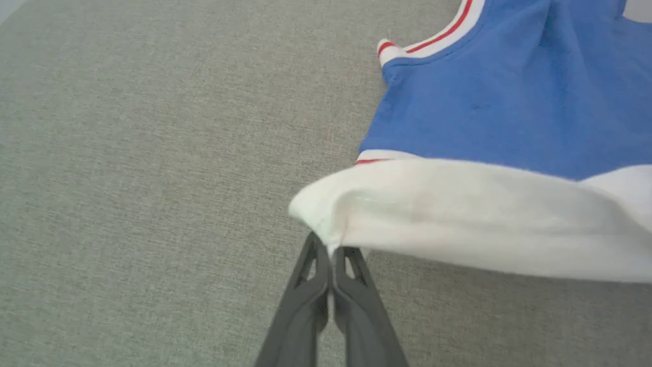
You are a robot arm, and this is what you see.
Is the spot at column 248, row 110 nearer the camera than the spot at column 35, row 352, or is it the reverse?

spot at column 35, row 352

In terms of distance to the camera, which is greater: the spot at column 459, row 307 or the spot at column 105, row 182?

spot at column 105, row 182

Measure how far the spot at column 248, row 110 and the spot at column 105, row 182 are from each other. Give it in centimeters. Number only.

9.1

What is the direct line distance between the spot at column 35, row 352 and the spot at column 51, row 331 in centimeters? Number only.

1.1

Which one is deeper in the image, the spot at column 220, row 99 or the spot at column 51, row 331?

spot at column 220, row 99

